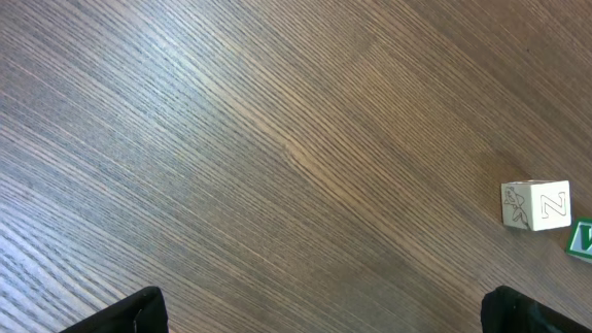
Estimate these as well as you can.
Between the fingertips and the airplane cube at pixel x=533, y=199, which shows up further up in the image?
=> the airplane cube at pixel x=533, y=199
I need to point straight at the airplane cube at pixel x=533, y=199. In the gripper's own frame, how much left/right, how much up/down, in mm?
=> 129 millimeters to the right and 28 millimeters down
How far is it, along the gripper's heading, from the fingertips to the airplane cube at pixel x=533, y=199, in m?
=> 0.116 meters
